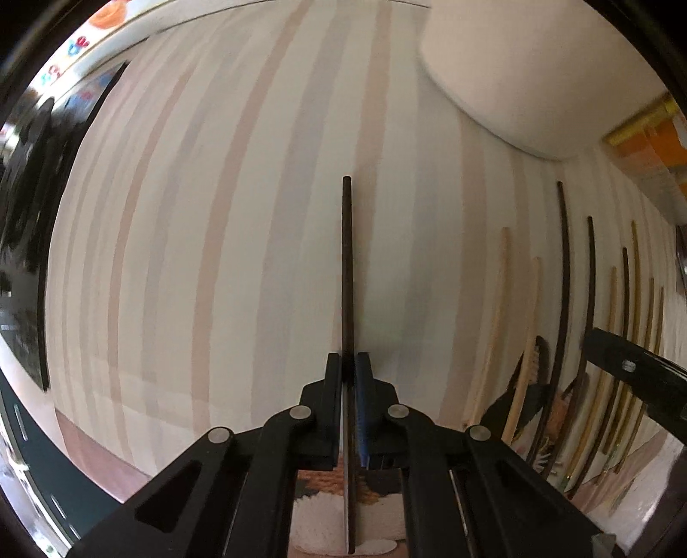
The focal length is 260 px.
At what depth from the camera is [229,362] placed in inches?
6.08

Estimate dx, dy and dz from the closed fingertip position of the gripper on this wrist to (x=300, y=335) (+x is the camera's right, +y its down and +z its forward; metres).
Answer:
(-0.027, -0.007, 0.025)

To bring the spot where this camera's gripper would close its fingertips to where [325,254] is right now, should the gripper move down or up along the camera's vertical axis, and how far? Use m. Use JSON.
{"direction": "up", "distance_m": 0.055}

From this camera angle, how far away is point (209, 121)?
159 mm

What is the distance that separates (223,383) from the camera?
0.154 m

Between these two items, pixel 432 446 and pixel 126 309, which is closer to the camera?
pixel 432 446

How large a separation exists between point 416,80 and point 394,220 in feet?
0.439

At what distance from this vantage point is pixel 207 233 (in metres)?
0.157

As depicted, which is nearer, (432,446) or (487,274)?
(432,446)

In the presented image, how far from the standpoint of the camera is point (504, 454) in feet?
0.175

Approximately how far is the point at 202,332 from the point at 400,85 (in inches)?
9.31

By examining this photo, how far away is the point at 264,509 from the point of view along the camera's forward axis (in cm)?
4.0

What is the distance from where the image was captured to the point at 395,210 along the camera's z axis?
15.9 cm

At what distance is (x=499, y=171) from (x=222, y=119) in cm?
21.6

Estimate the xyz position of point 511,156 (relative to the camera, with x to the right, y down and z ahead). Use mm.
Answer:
(133, -106, 162)

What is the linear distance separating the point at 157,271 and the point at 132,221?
54 mm

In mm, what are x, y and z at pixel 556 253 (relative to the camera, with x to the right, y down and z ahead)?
(167, -28, 160)

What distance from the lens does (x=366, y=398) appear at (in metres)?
0.086

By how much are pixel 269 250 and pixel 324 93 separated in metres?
0.129

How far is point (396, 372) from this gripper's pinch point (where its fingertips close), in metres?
0.043

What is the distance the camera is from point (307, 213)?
15.8 centimetres

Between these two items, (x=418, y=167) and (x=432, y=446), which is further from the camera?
(x=418, y=167)

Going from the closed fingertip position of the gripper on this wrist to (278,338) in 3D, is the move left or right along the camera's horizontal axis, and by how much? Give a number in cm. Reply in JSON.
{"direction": "left", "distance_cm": 4.1}

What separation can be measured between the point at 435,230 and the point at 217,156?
161 mm

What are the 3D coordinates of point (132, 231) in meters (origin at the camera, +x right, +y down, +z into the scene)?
(-0.169, -0.045, 0.155)
